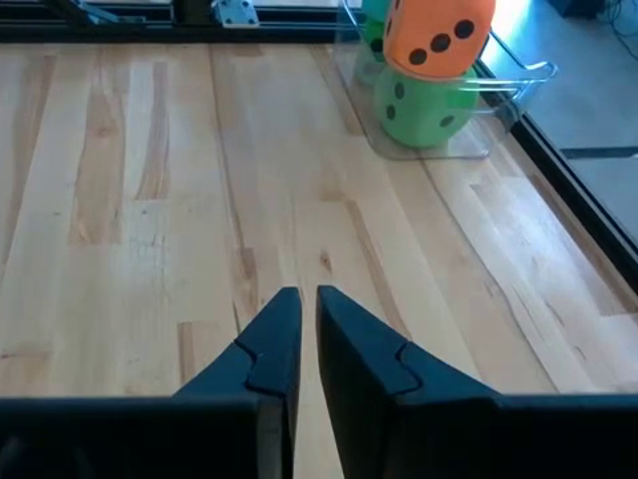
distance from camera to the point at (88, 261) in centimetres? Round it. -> 33
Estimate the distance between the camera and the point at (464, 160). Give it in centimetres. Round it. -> 50
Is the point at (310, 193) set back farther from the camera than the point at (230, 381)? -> Yep.
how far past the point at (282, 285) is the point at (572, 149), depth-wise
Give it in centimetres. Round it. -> 174
